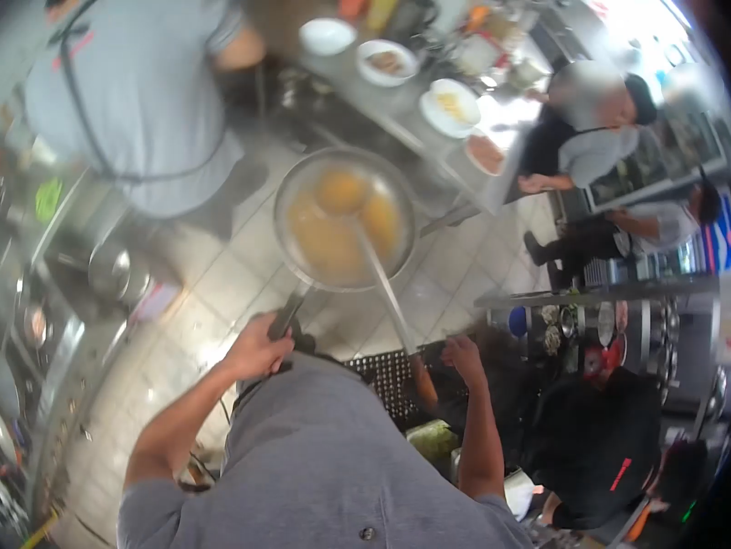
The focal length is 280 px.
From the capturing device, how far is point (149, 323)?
3.843 feet

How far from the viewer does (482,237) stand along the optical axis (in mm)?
1714

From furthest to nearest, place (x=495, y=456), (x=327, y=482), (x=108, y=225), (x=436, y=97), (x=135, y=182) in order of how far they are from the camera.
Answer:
(x=108, y=225) > (x=436, y=97) > (x=135, y=182) > (x=495, y=456) > (x=327, y=482)

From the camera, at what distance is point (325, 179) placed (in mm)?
568

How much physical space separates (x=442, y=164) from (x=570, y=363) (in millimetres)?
1249

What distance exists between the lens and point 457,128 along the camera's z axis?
73.1cm

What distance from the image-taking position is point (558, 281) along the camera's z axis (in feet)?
6.665

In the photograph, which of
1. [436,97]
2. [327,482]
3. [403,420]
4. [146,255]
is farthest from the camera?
[403,420]

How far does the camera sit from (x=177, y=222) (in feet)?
3.788

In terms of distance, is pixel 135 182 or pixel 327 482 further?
pixel 135 182

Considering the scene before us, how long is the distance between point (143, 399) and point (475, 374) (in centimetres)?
178.8

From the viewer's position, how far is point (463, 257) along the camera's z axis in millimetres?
1663

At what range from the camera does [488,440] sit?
0.429 meters

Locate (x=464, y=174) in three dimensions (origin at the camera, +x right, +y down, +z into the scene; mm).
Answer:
(299, -296, 767)

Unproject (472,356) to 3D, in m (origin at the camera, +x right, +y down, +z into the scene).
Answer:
(0.245, 0.183, 0.586)

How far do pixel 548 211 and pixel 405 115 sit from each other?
1.819 metres

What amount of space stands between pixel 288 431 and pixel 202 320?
1.294 metres

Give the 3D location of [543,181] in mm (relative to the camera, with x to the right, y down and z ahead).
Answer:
(629, -317, 803)

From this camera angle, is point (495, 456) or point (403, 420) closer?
point (495, 456)

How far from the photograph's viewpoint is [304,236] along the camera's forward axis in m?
0.545

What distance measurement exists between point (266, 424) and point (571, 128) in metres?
1.212

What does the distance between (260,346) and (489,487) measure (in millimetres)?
451
